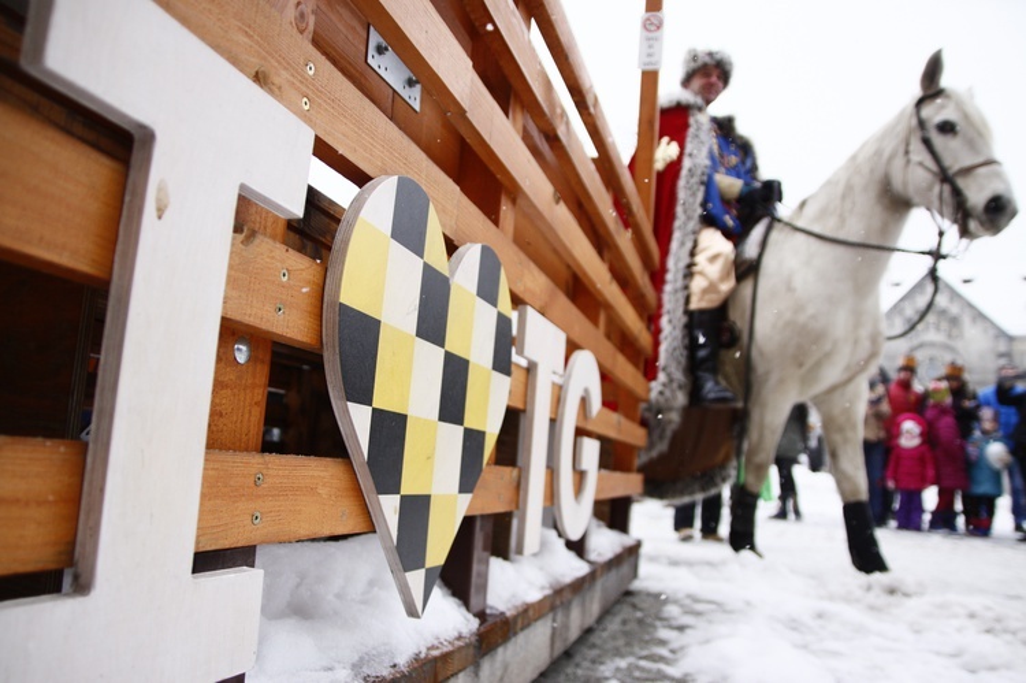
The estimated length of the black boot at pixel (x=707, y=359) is 0.4 m.
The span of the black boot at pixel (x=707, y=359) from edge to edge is 0.1 m.
